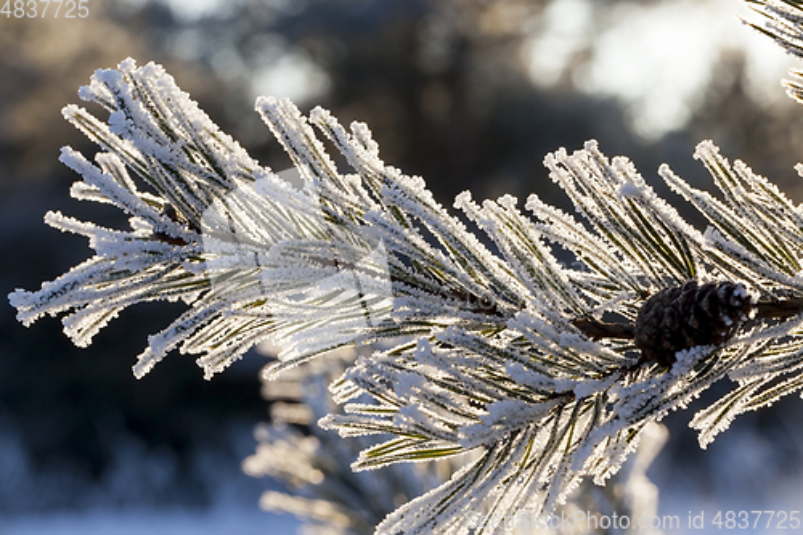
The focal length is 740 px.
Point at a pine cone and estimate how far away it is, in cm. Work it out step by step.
Location: (689, 318)
Opposite edges: (636, 338), (750, 298)
Apparent size = √((750 - 636)² + (338 - 298)²) = 121 px
Actual size ≈ 3.7 cm
Distance from the camera = focal length × actual size / apparent size = 740 × 3.7 / 121 = 22.6 cm
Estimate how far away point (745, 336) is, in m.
0.22
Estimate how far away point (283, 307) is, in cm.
25.3
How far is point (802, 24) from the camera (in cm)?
24.4
